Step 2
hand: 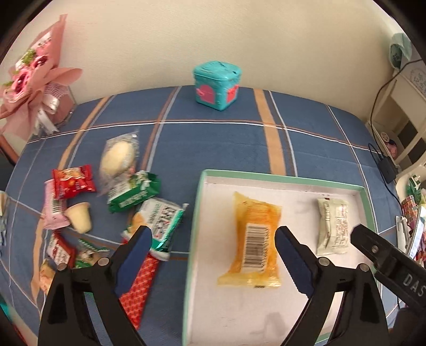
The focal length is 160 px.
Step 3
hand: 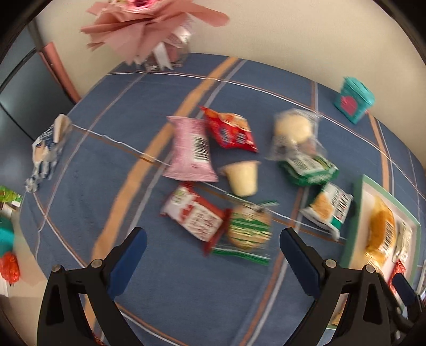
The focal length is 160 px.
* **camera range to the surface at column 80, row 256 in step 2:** 152 mm
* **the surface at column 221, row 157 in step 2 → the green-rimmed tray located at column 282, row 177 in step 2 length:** 96 mm
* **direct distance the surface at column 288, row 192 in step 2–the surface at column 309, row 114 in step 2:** 249 mm
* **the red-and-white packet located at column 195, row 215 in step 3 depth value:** 175 mm
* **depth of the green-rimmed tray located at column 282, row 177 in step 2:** 208 mm
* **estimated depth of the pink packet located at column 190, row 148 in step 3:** 195 mm
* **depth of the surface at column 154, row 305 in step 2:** 149 mm
